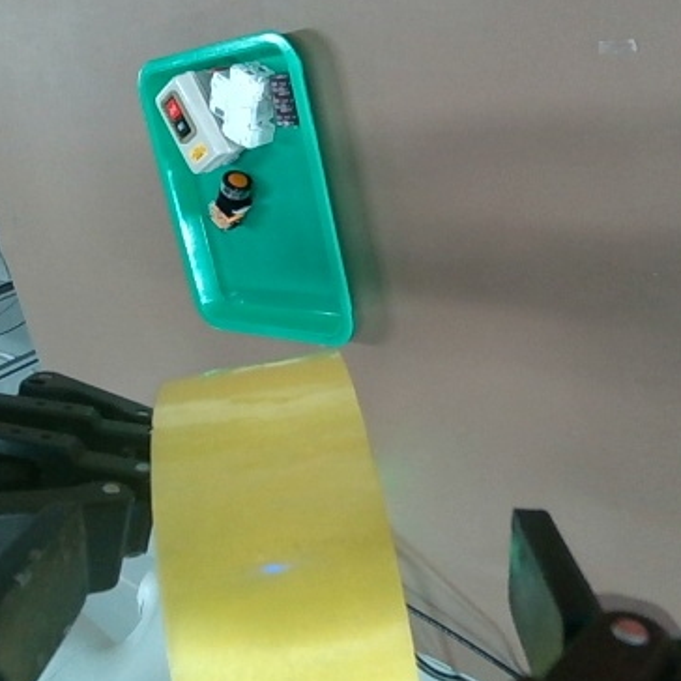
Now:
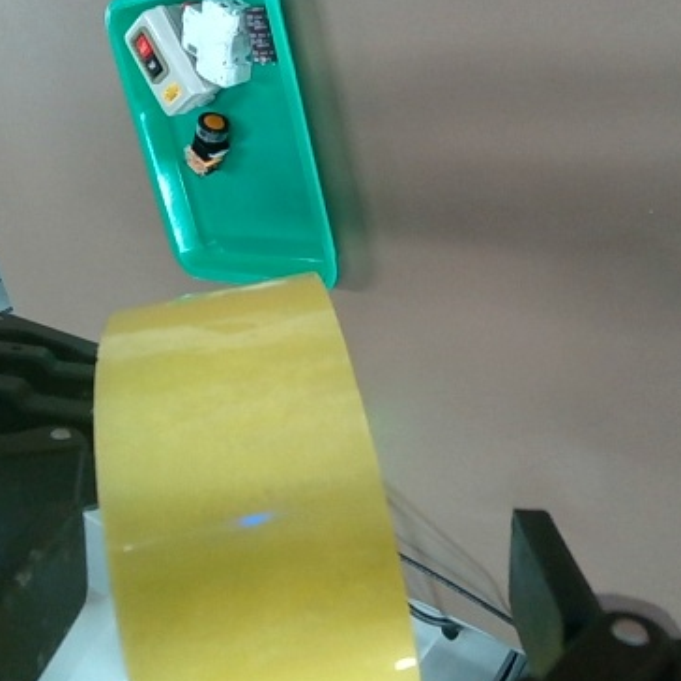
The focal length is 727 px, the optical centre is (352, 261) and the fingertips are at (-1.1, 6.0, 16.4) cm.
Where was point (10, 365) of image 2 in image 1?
[62, 423]
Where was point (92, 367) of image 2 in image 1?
[143, 431]
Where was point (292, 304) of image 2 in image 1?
[316, 379]
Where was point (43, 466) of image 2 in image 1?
[97, 517]
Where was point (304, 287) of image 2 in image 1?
[325, 364]
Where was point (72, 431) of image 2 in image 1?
[120, 485]
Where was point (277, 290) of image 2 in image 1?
[302, 367]
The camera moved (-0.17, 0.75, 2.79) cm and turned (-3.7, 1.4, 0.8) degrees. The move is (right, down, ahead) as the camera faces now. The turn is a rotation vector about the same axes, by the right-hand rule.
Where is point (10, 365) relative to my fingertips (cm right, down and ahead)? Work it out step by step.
Same point in image 1: (62, 423)
Lens distortion: small
Corrected for the turn = (62, 423) rotated by (3.7, -1.4, -0.8) degrees = (47, 380)
Parallax in x = 47 - 10 = 37 px
Pixels from centre = 47 - 352 = -305 px
Depth = (focal length * move right - pixels from centre * move ahead) / parallax = (727 * (-0.17) - (-305) * 2.79) / 37 = (-123.59 - (-850.95)) / 37 = 727.36 / 37 = 19.7 cm
Right of the camera = (x - centre x) * depth / focal length = (10 - 352) * 19.7 / 727 = -9.3 cm
Down from the camera = (y - centre y) * depth / focal length = (365 - 261) * 19.7 / 727 = 2.8 cm
Offset = (right, down, depth) - fingertips = (-9.3, 2.8, 19.7) - (-1.1, 6.0, 16.4) = (-8.2, -3.2, 3.3) cm
Between the fingers? no
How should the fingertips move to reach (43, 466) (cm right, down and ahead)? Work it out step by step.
Same point in image 1: (97, 517)
Lens distortion: small
Corrected for the turn = (97, 517) rotated by (3.7, -1.4, -0.8) degrees = (86, 471)
Parallax in x = 86 - 43 = 43 px
Pixels from centre = 86 - 352 = -266 px
Depth = (focal length * move right - pixels from centre * move ahead) / parallax = (727 * (-0.17) - (-266) * 2.79) / 43 = (-123.59 - (-742.14)) / 43 = 618.55 / 43 = 14.4 cm
Right of the camera = (x - centre x) * depth / focal length = (43 - 352) * 14.4 / 727 = -6.1 cm
Down from the camera = (y - centre y) * depth / focal length = (466 - 261) * 14.4 / 727 = 4.1 cm
Offset = (right, down, depth) - fingertips = (-6.1, 4.1, 14.4) - (-1.1, 6.0, 16.4) = (-5.0, -1.9, -2.0) cm
Between the fingers? no
